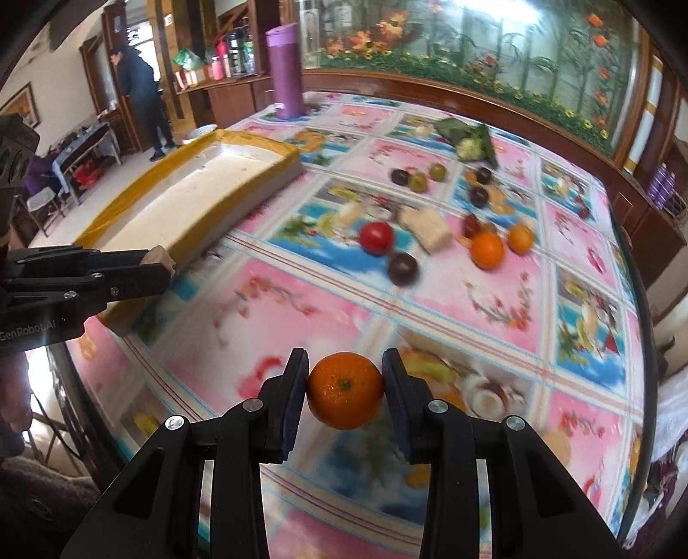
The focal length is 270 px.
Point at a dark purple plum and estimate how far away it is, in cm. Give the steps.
Pixel: (402, 268)
Edges: (403, 252), (403, 287)
Size in pixels = 287 - 252 = 35 px
Actual size ≈ 2.8 cm
Depth = focal length * actual size / size in pixels = 270 * 2.8 / 35 = 21.6 cm
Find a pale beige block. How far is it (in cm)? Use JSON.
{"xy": [428, 227], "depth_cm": 21.9}
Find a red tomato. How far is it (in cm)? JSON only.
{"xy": [376, 237], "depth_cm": 21.6}
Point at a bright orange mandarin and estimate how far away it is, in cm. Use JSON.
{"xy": [345, 390], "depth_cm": 9.9}
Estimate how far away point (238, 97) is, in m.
1.19
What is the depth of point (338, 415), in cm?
9.8
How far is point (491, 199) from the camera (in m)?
0.29
